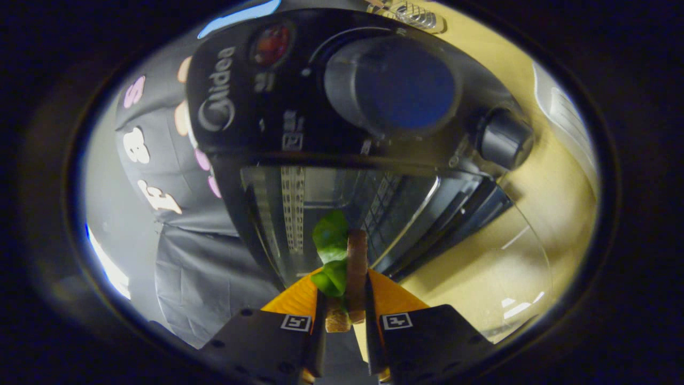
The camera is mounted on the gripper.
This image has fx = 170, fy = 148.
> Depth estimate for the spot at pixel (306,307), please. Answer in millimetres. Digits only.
79
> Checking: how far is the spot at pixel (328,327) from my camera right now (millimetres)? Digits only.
89
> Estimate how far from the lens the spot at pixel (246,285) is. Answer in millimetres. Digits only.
749
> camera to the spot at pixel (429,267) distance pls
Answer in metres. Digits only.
0.191
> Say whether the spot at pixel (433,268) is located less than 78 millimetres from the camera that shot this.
no
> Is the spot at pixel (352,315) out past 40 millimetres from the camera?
yes
